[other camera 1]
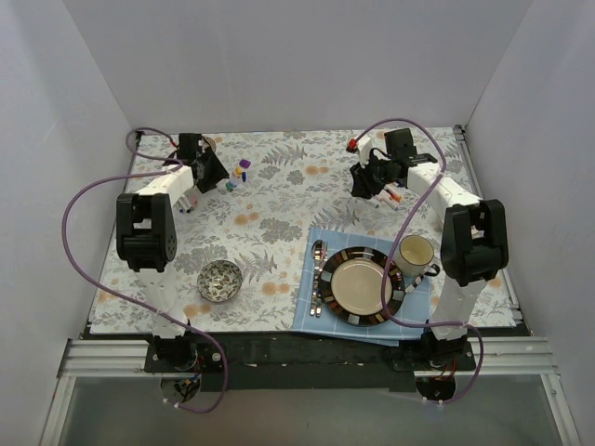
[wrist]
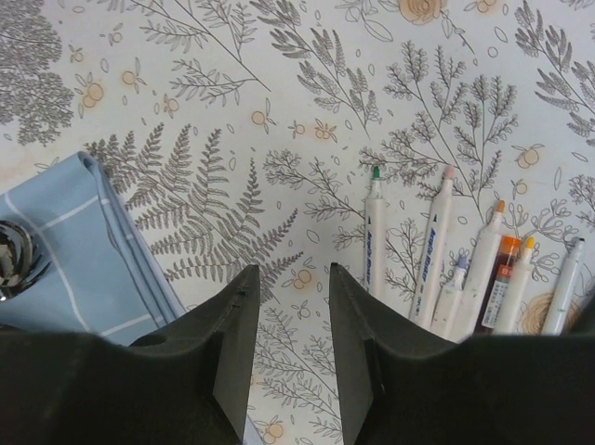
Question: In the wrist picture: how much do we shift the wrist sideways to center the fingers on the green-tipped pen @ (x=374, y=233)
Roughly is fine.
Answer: Right 5 centimeters

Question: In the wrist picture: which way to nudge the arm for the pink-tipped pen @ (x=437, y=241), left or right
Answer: Right

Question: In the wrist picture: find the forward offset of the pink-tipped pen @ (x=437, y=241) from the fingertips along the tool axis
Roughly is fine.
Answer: 6 centimeters

